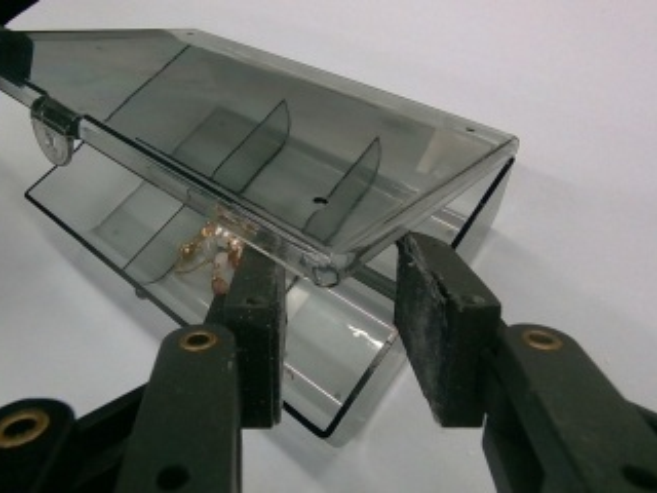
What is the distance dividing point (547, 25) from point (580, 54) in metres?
0.032

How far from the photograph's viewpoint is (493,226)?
20.7 centimetres

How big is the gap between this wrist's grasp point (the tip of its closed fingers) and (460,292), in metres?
0.041

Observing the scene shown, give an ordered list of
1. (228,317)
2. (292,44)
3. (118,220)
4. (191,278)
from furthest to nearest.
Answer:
(292,44) → (118,220) → (191,278) → (228,317)

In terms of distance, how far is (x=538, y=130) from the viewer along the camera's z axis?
0.231 m

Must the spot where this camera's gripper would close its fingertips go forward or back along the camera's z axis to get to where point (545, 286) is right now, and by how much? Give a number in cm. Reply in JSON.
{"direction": "forward", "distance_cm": 7.6}

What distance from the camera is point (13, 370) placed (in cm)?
20.8

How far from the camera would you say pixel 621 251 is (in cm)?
19.1

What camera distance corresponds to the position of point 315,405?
175 millimetres

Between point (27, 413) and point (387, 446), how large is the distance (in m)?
0.139

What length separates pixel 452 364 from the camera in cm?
7.6

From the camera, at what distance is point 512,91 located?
248mm

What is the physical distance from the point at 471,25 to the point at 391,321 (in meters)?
0.203

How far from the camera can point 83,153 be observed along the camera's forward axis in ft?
0.704

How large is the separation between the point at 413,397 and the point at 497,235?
8.2 centimetres

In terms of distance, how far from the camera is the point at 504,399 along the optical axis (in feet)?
0.228

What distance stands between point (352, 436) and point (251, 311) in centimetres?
11.6

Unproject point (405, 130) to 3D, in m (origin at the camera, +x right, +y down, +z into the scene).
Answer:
(0.031, -0.047, 0.182)

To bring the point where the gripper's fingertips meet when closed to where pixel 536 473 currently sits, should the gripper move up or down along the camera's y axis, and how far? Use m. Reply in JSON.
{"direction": "down", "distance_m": 0.025}

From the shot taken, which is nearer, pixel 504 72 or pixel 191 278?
pixel 191 278

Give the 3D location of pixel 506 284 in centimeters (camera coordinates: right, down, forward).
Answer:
(7.5, 1.6, 19.2)

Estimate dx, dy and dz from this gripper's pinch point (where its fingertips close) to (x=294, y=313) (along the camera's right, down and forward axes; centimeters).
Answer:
(-1.9, 2.3, 8.5)

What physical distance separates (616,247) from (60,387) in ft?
0.833

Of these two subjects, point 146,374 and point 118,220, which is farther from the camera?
point 118,220

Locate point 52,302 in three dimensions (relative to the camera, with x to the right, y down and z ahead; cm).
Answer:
(-14.4, 2.9, 22.5)

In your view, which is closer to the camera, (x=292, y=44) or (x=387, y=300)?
(x=387, y=300)

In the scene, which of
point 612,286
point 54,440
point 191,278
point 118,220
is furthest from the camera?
point 118,220
